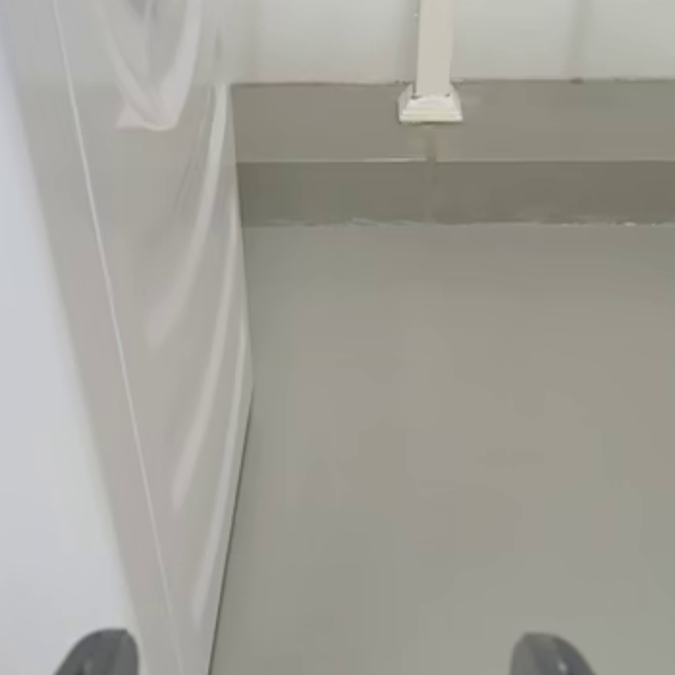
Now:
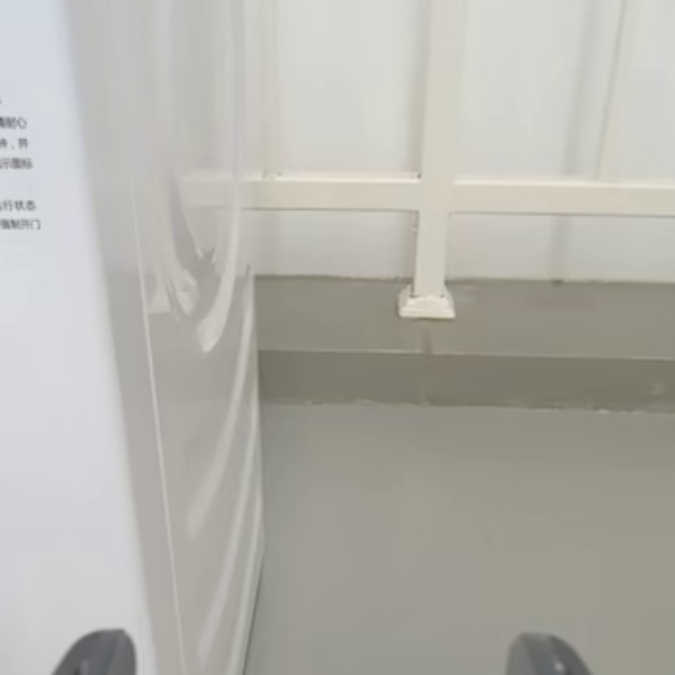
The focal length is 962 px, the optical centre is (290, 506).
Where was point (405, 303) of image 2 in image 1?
[406, 105]
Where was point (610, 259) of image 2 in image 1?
[637, 53]
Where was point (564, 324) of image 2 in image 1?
[585, 128]
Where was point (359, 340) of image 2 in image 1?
[355, 149]
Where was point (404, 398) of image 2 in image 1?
[407, 217]
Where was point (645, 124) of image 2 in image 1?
out of view
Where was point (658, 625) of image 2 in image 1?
out of view
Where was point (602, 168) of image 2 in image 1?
out of view
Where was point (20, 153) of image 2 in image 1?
out of view
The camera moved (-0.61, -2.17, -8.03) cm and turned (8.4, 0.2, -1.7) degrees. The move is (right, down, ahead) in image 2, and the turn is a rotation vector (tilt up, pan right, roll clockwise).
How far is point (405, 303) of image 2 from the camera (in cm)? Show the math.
In image 1: (406, 105)
Lens distortion: small
Corrected for the turn = (406, 105) rotated by (-8.4, -0.2, 1.7) degrees = (406, 266)
Disparity in y = 266 - 303 = -37 px
Pixels from centre = 266 - 506 = -240 px
Depth = (focal length * move down - pixels from centre * move ahead) / disparity = (962 * (-2.17) - (-240) * (-8.03)) / (-37) = (-2087.54 - 1927.2) / (-37) = -4014.74 / (-37) = 108.5 cm
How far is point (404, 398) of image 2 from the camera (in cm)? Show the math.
In image 1: (407, 217)
Lens distortion: small
Corrected for the turn = (407, 217) rotated by (-8.4, -0.2, 1.7) degrees = (406, 369)
Disparity in y = 369 - 398 = -29 px
Pixels from centre = 369 - 506 = -137 px
Depth = (focal length * move down - pixels from centre * move ahead) / disparity = (962 * (-2.17) - (-137) * (-8.03)) / (-29) = (-2087.54 - 1100.11) / (-29) = -3187.65 / (-29) = 109.9 cm
